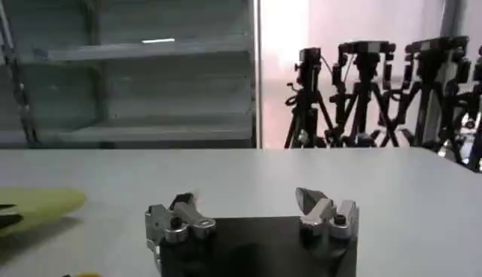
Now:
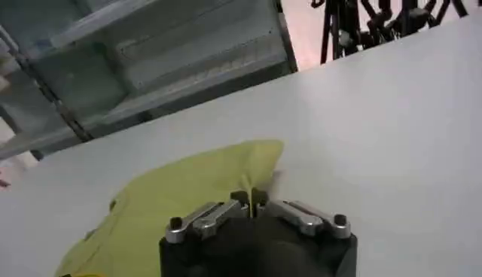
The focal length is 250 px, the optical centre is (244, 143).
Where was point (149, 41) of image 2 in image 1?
[140, 84]
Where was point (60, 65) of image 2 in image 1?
[46, 76]
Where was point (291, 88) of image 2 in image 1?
[234, 159]
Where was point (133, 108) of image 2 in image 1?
[98, 136]
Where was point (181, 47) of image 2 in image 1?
[166, 98]
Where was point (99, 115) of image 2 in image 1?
[61, 131]
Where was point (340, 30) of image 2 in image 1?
[303, 129]
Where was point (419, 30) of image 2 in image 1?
[363, 150]
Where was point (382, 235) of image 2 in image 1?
out of view
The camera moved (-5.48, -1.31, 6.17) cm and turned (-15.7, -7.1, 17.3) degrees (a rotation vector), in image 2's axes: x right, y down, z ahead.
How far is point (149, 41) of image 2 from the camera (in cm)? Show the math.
In image 1: (140, 84)
Lens distortion: small
Without the rotation = (140, 84) rotated by (15.7, 7.1, -17.3) degrees = (143, 43)
Parallax in x = 143 - 149 = -6 px, too small to triangulate
Depth ≈ 130.7 cm
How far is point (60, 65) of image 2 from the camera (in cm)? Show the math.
In image 1: (46, 76)
Lens distortion: small
Without the rotation = (46, 76) rotated by (15.7, 7.1, -17.3) degrees = (59, 66)
Parallax in x = 59 - 60 = -1 px, too small to triangulate
Depth ≈ 105.7 cm
